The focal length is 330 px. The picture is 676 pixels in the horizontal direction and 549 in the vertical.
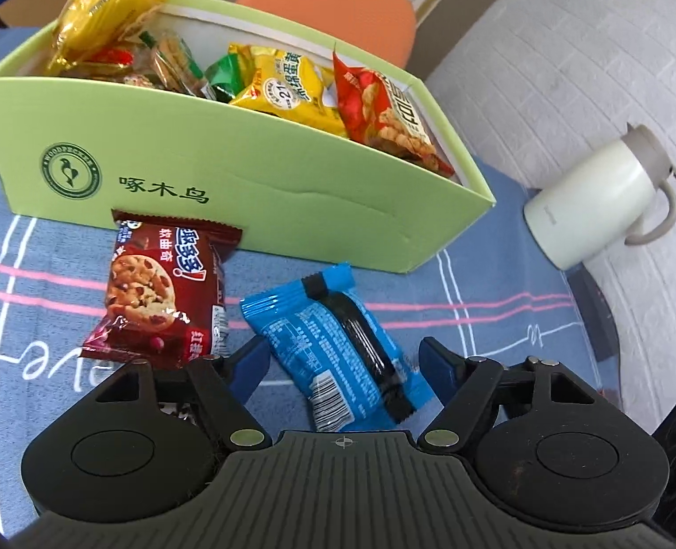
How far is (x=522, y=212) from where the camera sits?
0.463 m

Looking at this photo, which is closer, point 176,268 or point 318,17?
point 176,268

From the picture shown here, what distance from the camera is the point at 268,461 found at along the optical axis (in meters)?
0.055

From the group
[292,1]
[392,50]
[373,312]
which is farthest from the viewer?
[392,50]

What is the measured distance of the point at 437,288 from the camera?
0.857 ft

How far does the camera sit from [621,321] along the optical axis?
0.393m

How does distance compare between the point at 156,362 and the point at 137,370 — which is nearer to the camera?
the point at 137,370

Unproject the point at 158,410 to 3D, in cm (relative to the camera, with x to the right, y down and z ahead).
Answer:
(-4.3, 3.3, 6.6)

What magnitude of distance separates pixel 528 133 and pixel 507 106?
0.106 meters

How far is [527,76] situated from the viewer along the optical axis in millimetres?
585

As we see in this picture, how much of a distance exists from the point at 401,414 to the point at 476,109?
32.73 inches

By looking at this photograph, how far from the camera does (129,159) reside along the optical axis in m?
0.117

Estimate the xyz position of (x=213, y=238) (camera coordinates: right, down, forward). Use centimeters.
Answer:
(-6.4, -1.8, 16.1)

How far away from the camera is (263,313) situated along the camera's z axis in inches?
6.63

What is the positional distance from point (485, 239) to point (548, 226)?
0.546ft

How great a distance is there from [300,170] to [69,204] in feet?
0.409

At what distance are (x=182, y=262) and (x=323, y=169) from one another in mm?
78

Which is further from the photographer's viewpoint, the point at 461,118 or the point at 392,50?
the point at 461,118

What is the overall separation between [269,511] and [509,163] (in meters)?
0.771

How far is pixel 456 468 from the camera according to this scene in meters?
0.052

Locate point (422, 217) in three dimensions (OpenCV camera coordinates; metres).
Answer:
(0.049, -0.033, 0.185)

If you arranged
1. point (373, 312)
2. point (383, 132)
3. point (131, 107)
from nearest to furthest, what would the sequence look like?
1. point (131, 107)
2. point (383, 132)
3. point (373, 312)

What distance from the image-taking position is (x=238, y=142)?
4.85 inches
